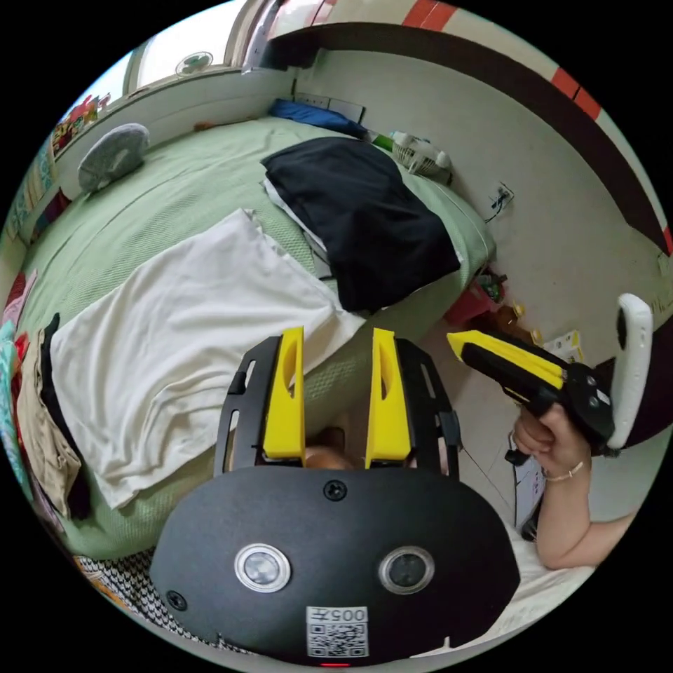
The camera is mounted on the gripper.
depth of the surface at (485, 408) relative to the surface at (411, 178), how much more 43.6 centimeters
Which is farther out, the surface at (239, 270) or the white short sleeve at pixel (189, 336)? the surface at (239, 270)
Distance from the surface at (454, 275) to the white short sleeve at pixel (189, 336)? 66.5 centimeters
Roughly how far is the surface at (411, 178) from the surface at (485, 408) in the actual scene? 143.0 centimeters
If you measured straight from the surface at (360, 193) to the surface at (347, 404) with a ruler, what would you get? 40.2 centimeters
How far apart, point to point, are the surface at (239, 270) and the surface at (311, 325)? 17.2 centimeters
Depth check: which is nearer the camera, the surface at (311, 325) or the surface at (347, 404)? the surface at (311, 325)
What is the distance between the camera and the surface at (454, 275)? 51.0 centimeters
